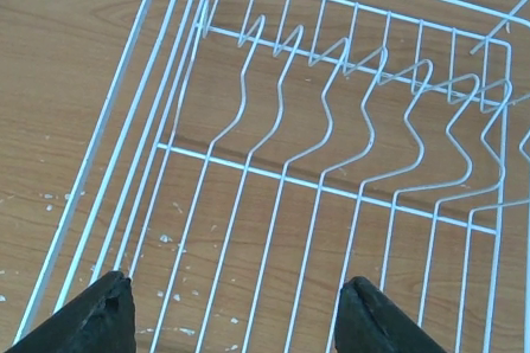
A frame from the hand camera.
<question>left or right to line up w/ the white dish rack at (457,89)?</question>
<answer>right</answer>
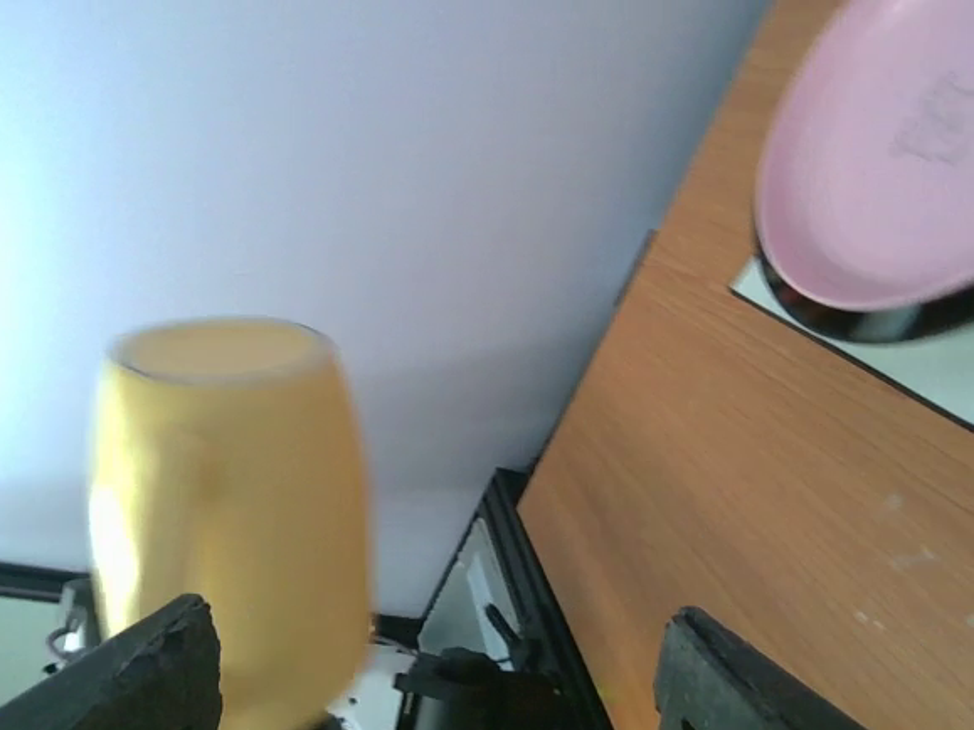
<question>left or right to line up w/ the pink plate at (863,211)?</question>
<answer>right</answer>
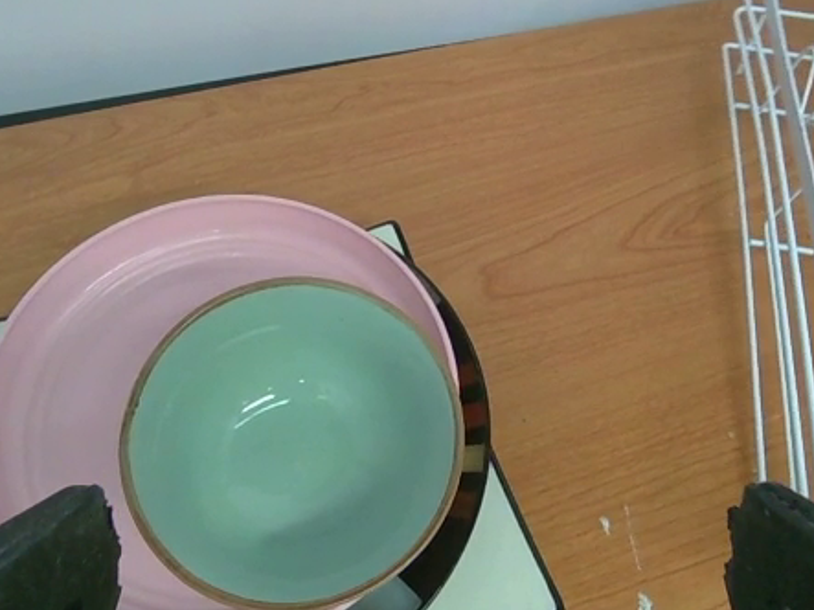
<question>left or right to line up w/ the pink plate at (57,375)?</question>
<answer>left</answer>
